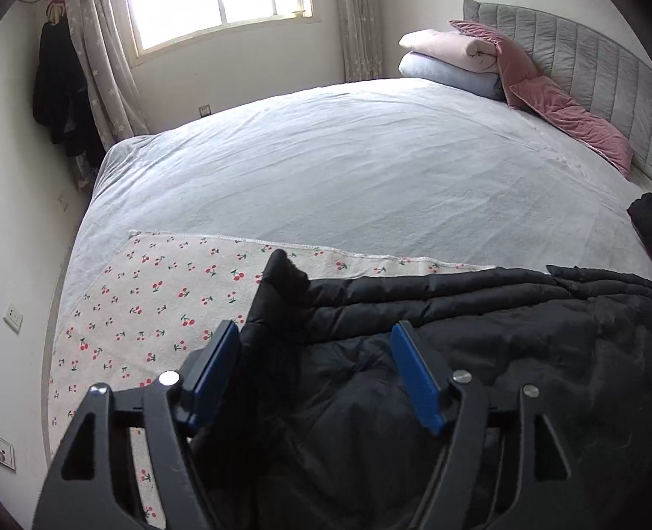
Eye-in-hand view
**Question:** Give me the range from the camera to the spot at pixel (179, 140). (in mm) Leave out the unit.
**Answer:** 641

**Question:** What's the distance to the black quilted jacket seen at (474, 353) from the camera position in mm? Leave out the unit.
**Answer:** 142

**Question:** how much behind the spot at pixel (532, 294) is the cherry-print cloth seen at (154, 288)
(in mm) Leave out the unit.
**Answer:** 97

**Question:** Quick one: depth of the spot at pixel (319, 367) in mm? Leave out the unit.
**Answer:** 149

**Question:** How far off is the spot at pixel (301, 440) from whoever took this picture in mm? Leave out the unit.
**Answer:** 121

